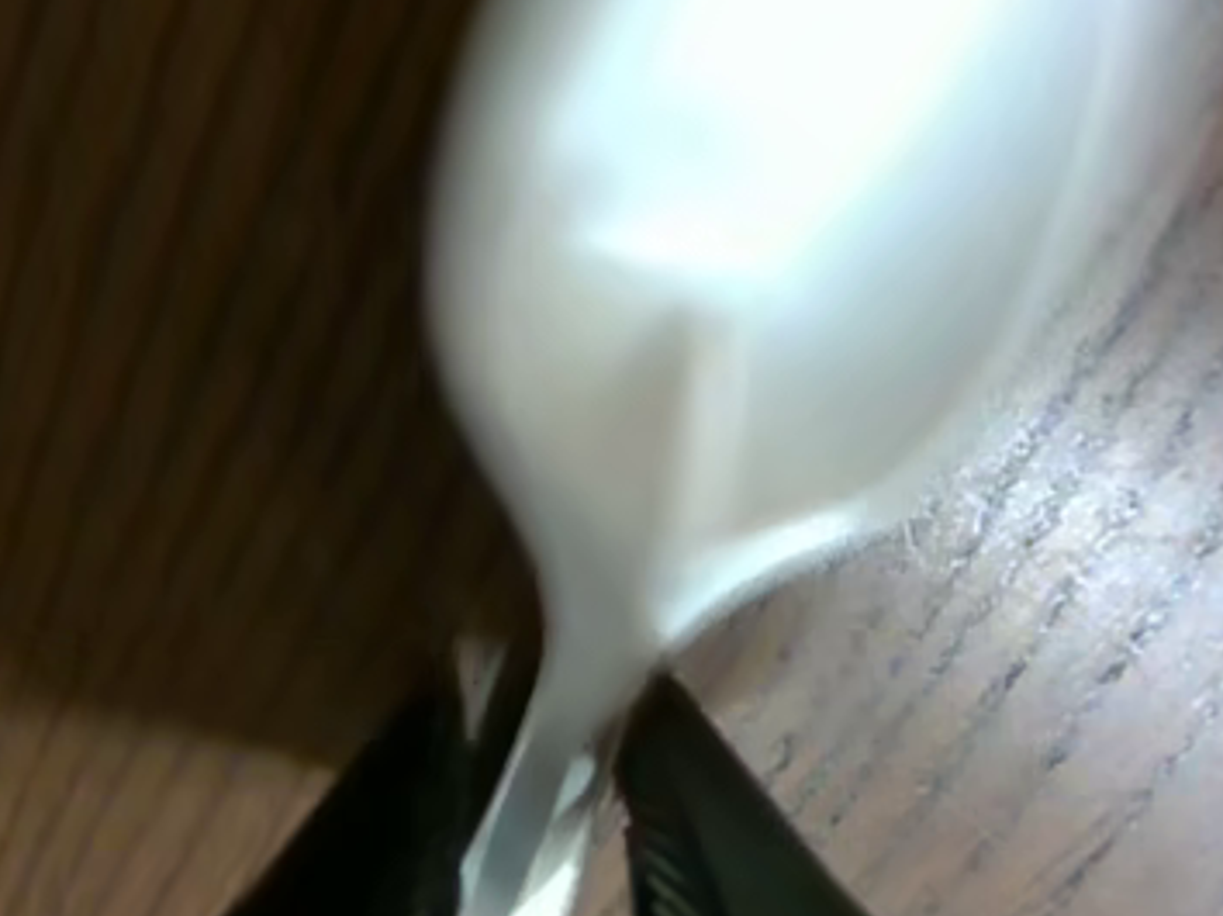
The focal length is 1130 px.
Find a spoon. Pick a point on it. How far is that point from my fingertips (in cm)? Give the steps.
Where the fingertips would meet: at (522, 773), depth ~ 9.5 cm
Spoon: at (861, 22), depth ~ 6.6 cm
Ahead = object depth - fingertip depth = 6.6 - 9.5 = -2.9 cm
Right of the fingertips ~ 2.0 cm
Down from the fingertips ~ -5.5 cm
Total distance = sqrt(ahead**2 + right**2 + down**2) = sqrt((-2.9)**2 + 2.0**2 + (-5.5)**2) = 6.5 cm
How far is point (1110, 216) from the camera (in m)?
0.07
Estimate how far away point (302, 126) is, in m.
0.07
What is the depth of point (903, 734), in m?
0.09
